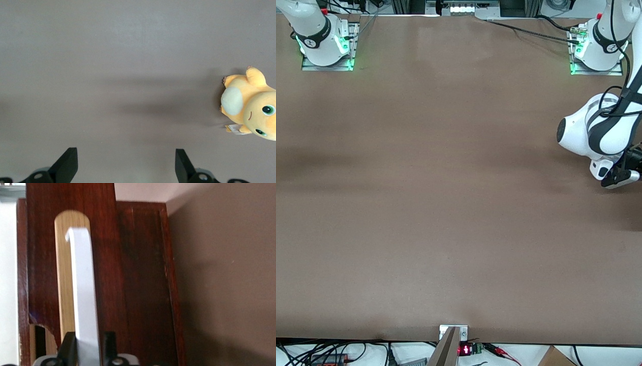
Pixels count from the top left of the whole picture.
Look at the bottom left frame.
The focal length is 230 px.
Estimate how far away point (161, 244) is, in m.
0.318
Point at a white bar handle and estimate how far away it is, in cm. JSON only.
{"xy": [85, 310], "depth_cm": 14.8}
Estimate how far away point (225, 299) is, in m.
0.226
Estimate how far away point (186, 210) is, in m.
0.280
